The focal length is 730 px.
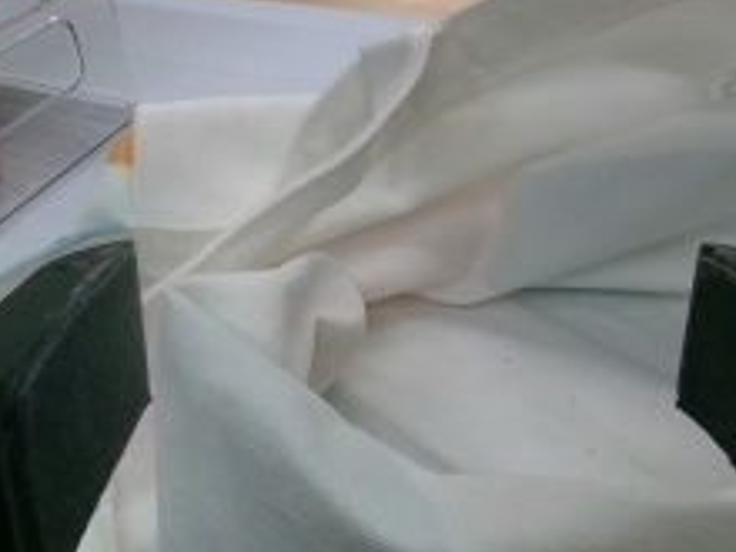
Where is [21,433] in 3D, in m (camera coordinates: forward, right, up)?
(0.068, -0.032, -0.015)

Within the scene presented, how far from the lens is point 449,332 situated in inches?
9.70

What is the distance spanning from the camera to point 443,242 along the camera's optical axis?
0.247m

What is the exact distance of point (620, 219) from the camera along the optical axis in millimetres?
228

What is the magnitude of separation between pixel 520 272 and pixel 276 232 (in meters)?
0.088

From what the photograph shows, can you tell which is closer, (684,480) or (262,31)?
(684,480)

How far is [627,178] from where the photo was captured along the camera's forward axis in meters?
0.221

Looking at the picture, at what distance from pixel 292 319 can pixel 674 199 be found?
0.123 m

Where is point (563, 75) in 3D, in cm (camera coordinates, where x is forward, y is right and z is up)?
(21.9, 6.0, 6.1)

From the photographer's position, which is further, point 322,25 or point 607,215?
point 322,25

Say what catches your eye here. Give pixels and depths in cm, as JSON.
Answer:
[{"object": "white cloth tote bag", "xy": [536, 362], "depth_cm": 23.5}]

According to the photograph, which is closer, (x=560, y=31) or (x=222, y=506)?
(x=222, y=506)

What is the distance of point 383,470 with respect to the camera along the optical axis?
131mm

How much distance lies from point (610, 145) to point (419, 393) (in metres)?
0.097

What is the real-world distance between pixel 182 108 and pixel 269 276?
0.282 ft

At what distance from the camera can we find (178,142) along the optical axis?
0.773ft

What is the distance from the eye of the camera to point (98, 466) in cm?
8.6

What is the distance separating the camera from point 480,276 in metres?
0.249
